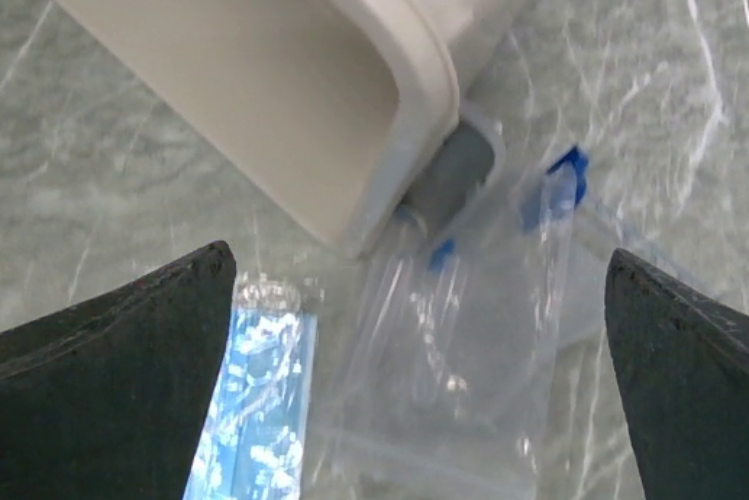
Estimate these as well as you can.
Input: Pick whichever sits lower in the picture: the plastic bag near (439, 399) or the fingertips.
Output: The plastic bag near (439, 399).
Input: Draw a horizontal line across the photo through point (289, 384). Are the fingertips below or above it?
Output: Above.
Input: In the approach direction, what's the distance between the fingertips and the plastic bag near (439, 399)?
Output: About 1.6 inches.
